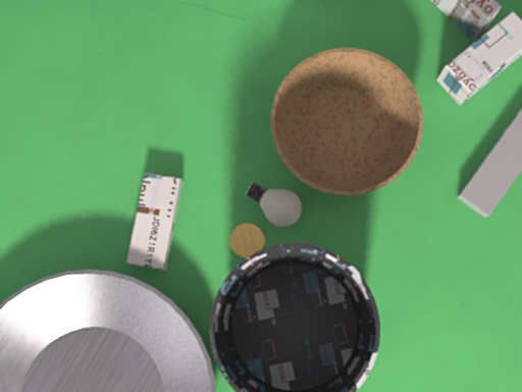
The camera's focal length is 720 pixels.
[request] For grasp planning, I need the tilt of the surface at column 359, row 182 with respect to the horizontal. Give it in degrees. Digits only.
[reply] 59
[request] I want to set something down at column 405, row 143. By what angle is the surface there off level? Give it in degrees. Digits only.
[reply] 65
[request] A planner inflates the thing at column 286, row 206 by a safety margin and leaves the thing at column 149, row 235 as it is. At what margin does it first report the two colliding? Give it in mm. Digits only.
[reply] 48
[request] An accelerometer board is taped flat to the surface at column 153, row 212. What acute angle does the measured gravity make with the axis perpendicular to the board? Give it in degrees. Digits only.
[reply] 0
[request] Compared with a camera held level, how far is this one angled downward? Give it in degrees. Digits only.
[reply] 80
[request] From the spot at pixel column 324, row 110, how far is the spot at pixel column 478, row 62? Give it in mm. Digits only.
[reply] 111
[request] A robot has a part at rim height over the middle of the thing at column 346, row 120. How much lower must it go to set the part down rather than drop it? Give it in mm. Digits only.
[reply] 33
